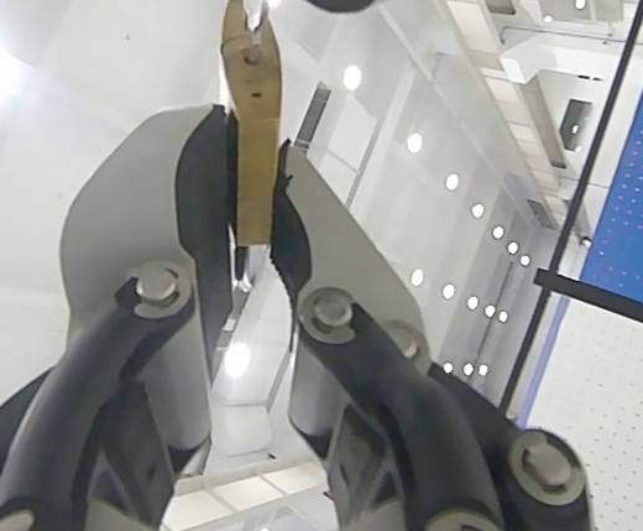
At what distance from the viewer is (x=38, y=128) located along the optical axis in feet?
25.536

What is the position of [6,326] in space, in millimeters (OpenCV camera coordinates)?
(-4682, 935, 8632)

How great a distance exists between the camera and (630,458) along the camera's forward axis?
6.267ft

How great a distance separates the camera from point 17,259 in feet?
27.541

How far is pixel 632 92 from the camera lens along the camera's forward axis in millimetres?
2081

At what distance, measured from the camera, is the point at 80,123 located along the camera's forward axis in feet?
26.945

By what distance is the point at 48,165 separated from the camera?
8.147 meters

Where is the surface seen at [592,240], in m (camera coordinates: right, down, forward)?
(0.890, -0.084, 2.027)

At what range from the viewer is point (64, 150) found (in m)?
8.212

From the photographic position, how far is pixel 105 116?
8464mm

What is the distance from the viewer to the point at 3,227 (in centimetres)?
801.9
